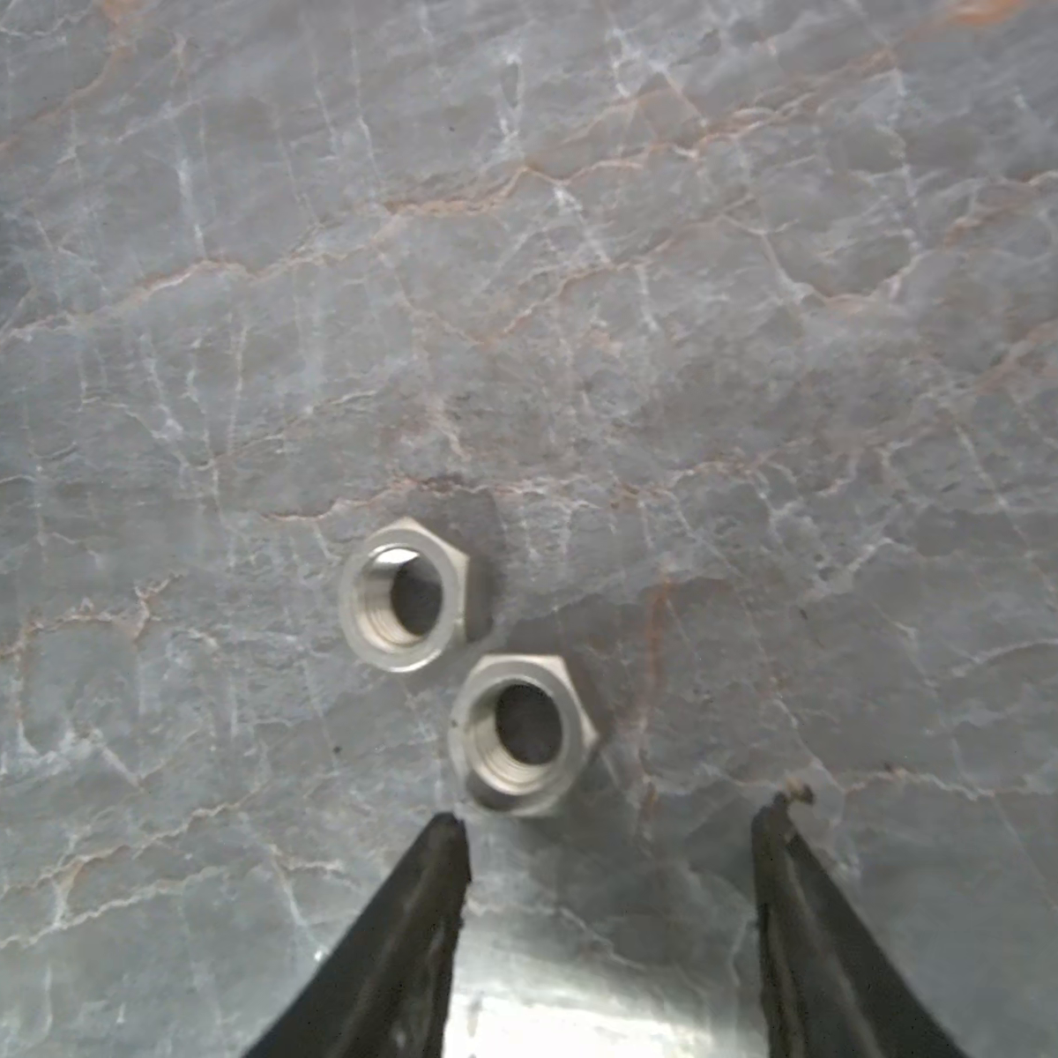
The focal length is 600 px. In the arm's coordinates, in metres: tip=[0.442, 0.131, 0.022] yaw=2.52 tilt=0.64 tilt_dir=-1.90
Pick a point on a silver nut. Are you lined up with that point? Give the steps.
Silver nut: at (523, 725)
Where the gripper would land if lowered straight down: (610, 829)
Gap right in the image ≈ -0.017 m
Gap up in the image ≈ 0.016 m
Image right, in the arm's axes = (cos(yaw), sin(yaw)) = (cos(2.52), sin(2.52)) = (-0.813, 0.582)
Image up, in the arm's axes = (-sin(yaw), cos(yaw)) = (-0.582, -0.813)
Move = gap right × image right + gap up × image up = -0.017 × (-0.813, 0.582) + 0.016 × (-0.582, -0.813) = (0.005, -0.023) m
Goal = tip + move = (0.442, 0.131) + (0.005, -0.023) = (0.447, 0.108) m
Distance to move = √(0.005² + (-0.023)²) = 0.024 m
Lined up (within 0.02 m)? 0.024 ≥ 0.02, so no
